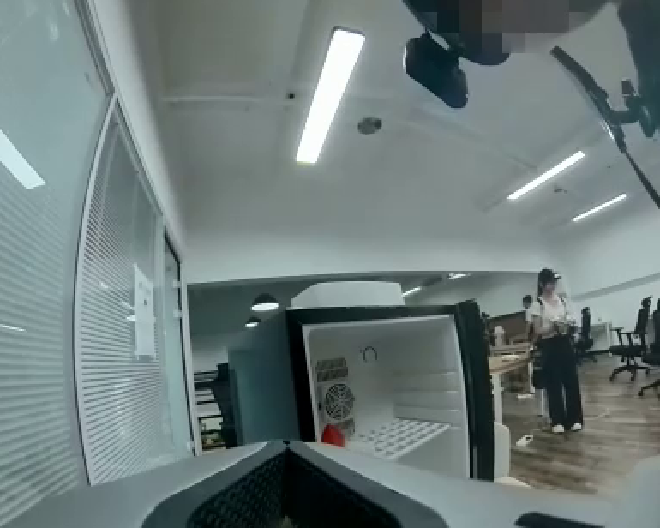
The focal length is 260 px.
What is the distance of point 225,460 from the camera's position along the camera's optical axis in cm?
7.1

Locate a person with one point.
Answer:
(554, 345)

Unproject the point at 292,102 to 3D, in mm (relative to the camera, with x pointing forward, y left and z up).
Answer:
(2470, 323, 1640)

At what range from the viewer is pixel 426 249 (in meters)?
4.062

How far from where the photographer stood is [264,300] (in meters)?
3.767

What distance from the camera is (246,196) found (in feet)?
11.046

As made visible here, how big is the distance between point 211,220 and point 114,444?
2.866 meters

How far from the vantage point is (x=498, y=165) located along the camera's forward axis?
3.904 meters

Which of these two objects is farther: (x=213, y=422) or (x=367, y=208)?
(x=367, y=208)

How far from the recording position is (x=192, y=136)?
98.06 inches

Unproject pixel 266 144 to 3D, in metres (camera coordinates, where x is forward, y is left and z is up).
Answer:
(2.900, 0.688, 1.401)

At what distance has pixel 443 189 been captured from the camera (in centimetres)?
429.8

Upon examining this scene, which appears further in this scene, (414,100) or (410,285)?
(410,285)

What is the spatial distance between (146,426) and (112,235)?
94.9 cm

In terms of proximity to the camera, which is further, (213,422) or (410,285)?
(410,285)

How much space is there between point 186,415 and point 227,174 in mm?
2916

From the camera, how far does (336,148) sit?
3265 mm

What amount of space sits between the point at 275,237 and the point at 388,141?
1.892 m
